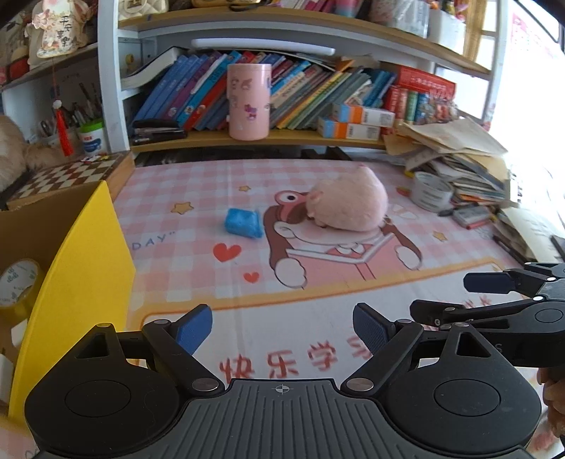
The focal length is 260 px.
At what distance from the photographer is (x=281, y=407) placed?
0.052 m

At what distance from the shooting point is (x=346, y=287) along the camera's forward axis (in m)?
0.278

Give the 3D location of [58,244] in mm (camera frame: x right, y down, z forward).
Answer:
(-252, 1, 214)

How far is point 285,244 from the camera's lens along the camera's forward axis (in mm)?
326

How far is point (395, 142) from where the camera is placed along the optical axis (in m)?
0.565

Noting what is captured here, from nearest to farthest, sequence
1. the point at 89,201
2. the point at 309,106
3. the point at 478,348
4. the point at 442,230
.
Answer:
the point at 478,348, the point at 89,201, the point at 442,230, the point at 309,106

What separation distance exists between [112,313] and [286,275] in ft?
0.603

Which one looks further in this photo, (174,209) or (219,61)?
(219,61)

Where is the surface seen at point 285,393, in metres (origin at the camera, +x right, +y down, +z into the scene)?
(0.000, 0.036, 0.056)

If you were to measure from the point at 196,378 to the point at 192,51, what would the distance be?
0.634m

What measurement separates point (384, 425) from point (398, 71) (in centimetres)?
75.9

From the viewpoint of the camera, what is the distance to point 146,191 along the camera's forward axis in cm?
41.2

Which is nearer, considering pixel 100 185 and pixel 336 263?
pixel 100 185

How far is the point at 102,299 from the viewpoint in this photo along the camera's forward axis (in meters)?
0.176

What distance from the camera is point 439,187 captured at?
444mm

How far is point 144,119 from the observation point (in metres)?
0.490

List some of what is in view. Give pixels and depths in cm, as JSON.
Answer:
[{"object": "gray tape roll", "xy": [431, 191], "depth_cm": 40.2}, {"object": "pink mat", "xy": [317, 307], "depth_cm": 25.6}, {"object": "pink plush toy", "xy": [348, 204], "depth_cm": 31.8}, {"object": "yellow box", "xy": [76, 278], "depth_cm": 13.9}]

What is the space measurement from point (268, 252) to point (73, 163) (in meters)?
0.486
